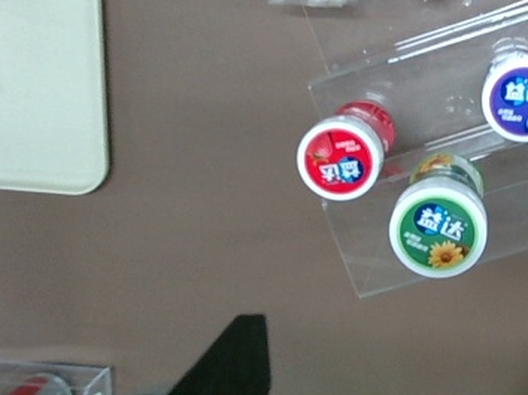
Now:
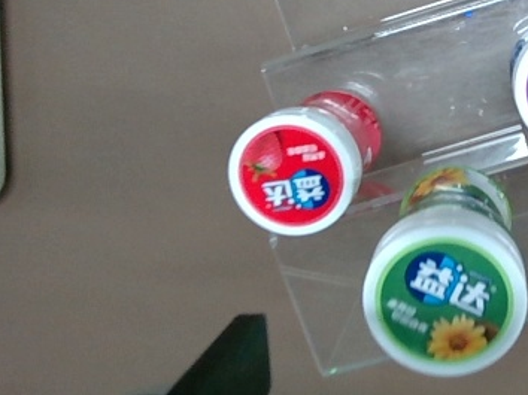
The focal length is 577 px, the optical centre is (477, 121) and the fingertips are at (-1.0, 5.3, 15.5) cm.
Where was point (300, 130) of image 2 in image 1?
[343, 131]
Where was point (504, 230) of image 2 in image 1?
[475, 192]
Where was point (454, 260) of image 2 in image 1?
[442, 208]
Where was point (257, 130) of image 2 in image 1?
[315, 132]
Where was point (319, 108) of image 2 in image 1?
[352, 114]
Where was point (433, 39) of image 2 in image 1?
[429, 63]
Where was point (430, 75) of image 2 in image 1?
[428, 88]
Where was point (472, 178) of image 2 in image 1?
[456, 160]
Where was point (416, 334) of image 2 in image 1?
[421, 252]
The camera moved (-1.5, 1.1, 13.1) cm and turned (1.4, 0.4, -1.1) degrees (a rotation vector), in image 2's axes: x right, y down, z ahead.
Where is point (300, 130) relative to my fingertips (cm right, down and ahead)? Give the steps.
Same point in image 1: (343, 131)
Lens distortion: small
Without the rotation = (343, 131) rotated by (-1.4, -0.4, 1.1) degrees = (338, 143)
Disparity in x = 338 - 300 = 38 px
Pixels from centre = 338 - 477 = -139 px
Depth = (focal length × move right - pixels from centre × move ahead) / disparity = (577 × (-1.5) - (-139) × 13.1) / 38 = (-865.5 - (-1820.9)) / 38 = 955.4 / 38 = 25.1 cm
Right of the camera = (x - centre x) × depth / focal length = (300 - 477) × 25.1 / 577 = -7.7 cm
Down from the camera = (y - centre y) × depth / focal length = (130 - 121) × 25.1 / 577 = 0.4 cm
Offset = (right, down, depth) - fingertips = (-7.7, 0.4, 25.1) - (-1.0, 5.3, 15.5) = (-6.7, -4.9, 9.6) cm
Between the fingers? no
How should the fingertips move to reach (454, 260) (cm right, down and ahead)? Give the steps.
Same point in image 1: (442, 208)
Lens distortion: small
Without the rotation = (442, 208) rotated by (-1.4, -0.4, 1.1) degrees = (436, 222)
Disparity in y = 222 - 260 = -38 px
Pixels from centre = 222 - 121 = 101 px
Depth = (focal length × move down - pixels from centre × move ahead) / disparity = (577 × 1.1 - 101 × 13.1) / (-38) = (634.7 - 1323.1) / (-38) = -688.4 / (-38) = 18.1 cm
Right of the camera = (x - centre x) × depth / focal length = (454 - 477) × 18.1 / 577 = -0.7 cm
Down from the camera = (y - centre y) × depth / focal length = (260 - 121) × 18.1 / 577 = 4.4 cm
Offset = (right, down, depth) - fingertips = (-0.7, 4.4, 18.1) - (-1.0, 5.3, 15.5) = (0.3, -0.9, 2.6) cm
Between the fingers? no
